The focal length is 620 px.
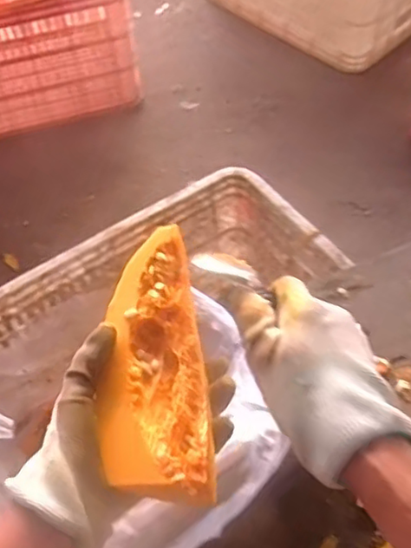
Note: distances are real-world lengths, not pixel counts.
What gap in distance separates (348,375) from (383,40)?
125.2cm

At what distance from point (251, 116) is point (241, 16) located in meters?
0.327

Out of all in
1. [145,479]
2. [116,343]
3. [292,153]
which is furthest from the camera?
[292,153]

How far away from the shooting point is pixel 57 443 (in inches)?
15.83

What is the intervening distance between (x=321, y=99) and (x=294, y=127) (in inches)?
4.94

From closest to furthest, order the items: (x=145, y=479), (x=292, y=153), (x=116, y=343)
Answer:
1. (x=145, y=479)
2. (x=116, y=343)
3. (x=292, y=153)

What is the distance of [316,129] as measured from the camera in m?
1.442

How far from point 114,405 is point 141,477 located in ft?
0.179

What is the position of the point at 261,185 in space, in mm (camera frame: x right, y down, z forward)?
(77, -121, 862)

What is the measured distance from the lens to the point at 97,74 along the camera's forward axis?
1304mm

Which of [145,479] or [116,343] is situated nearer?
[145,479]

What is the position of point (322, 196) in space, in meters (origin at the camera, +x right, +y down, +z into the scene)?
(0.229, -0.151, 1.236)

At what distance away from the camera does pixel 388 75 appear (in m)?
1.507

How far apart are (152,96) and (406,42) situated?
61.6 centimetres

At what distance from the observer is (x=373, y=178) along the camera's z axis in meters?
1.309

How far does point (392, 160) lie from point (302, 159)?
19.6cm

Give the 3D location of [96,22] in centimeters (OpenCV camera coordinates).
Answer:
(-21.1, -48.2, 122.0)

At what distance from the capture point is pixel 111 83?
52.11 inches

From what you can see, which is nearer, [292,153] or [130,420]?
[130,420]

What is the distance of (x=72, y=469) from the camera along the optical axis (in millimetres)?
392

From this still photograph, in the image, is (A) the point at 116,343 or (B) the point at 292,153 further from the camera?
(B) the point at 292,153

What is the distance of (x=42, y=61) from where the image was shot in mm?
1262

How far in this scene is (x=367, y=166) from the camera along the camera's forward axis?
134.5cm
